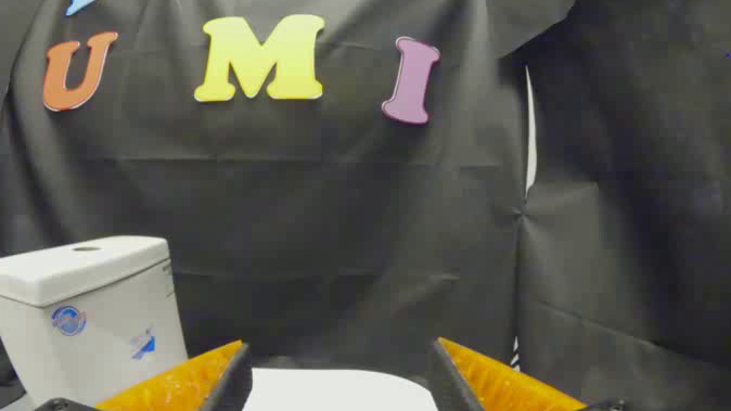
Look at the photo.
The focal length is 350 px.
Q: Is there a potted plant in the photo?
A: No, there isn't one.
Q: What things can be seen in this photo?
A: A white toilet with its tank, colorful letters on a black backdrop, and two orange gripper fingers are in view.
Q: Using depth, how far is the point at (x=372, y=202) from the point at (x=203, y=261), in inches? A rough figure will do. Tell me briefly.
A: Around 23 inches.
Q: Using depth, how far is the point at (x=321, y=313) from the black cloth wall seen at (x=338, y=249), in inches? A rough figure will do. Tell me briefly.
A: Approximately 10 inches.
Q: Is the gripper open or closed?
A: The gripper is open, with a wide gap between its fingers.
